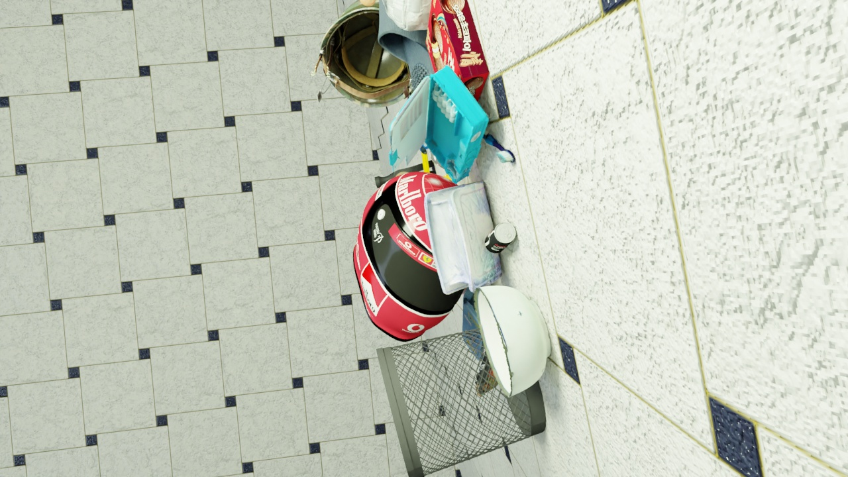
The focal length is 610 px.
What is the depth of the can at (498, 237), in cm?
86.7
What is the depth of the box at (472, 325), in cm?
118.5
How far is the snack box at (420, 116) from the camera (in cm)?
129.1
